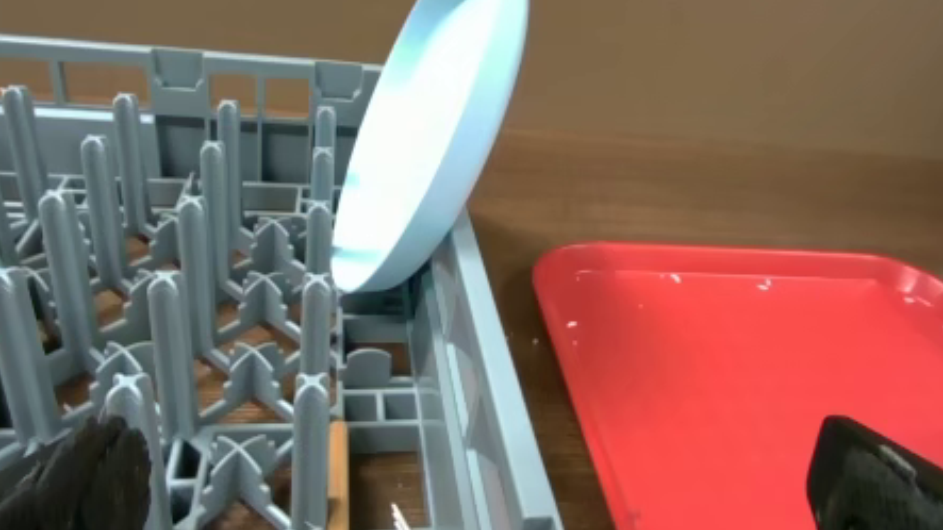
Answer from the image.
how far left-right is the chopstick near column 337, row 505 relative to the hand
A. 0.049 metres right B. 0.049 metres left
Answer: B.
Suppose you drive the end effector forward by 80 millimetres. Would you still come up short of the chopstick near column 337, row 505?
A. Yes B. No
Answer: A.
